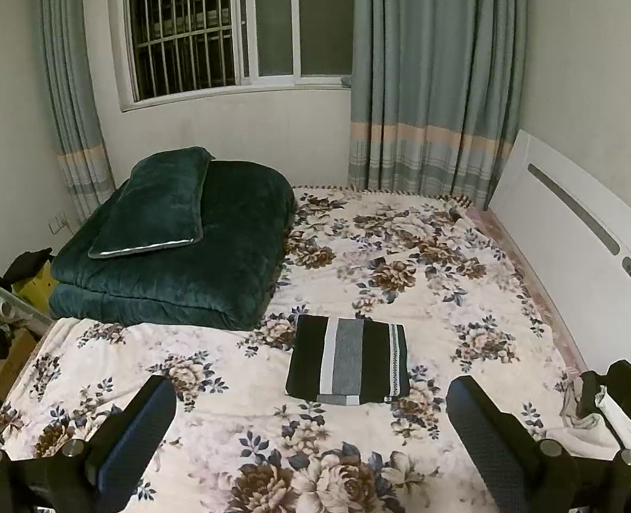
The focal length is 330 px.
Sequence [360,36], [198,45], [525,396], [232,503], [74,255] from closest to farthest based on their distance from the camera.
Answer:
[232,503], [525,396], [74,255], [360,36], [198,45]

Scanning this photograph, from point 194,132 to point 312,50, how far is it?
77.2 centimetres

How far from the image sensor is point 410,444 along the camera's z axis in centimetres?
60.9

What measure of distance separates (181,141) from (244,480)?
5.608ft

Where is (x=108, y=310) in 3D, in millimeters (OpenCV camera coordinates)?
(-654, 159, 881)

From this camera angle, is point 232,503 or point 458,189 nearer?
point 232,503

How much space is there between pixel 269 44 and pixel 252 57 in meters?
0.116

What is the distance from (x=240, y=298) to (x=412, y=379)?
1.602 ft

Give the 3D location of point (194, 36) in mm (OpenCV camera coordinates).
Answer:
(-680, -1273, 1487)

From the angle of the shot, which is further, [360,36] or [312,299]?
[360,36]

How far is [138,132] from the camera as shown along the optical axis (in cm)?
165.0

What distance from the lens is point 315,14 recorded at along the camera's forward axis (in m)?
1.334

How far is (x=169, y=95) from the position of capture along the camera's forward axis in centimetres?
160.3

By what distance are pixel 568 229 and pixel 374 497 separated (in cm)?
109.0

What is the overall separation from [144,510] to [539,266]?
1479mm

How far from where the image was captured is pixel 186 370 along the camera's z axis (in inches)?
29.86

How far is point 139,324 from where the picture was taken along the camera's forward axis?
88.2cm

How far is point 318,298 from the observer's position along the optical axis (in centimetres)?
97.2

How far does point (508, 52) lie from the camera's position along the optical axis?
1152 mm

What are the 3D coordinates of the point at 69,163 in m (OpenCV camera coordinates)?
(-1.524, -0.609, 1.570)

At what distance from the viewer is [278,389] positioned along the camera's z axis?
2.403 ft

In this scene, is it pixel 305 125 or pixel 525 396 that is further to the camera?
pixel 305 125

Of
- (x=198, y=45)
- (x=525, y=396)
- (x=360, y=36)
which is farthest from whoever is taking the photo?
(x=198, y=45)
